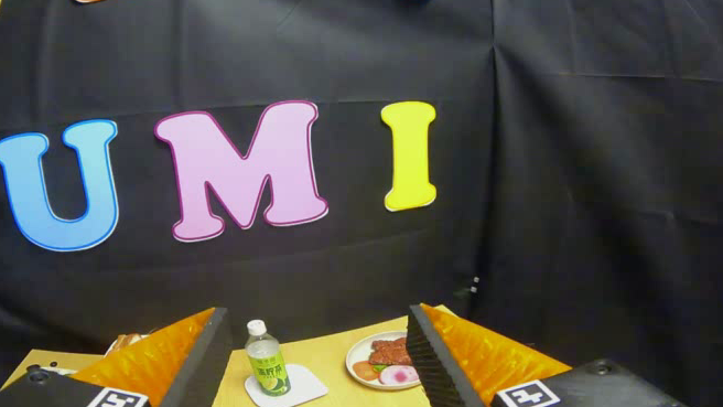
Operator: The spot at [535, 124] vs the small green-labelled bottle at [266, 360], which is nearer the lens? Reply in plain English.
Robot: The closer one is the small green-labelled bottle at [266, 360].
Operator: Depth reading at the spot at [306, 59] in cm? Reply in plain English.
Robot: The depth is 75.5cm.
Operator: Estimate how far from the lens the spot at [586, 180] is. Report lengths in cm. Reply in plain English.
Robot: The spot at [586, 180] sits about 77.8cm away.
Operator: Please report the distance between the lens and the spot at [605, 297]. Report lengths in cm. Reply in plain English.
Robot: Roughly 74.4cm from the viewpoint.
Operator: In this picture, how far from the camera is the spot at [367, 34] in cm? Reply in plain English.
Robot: Close to 79.9cm.
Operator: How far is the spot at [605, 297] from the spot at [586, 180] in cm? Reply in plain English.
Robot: Roughly 34.7cm.
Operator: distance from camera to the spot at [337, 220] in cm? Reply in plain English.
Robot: Around 86.4cm.
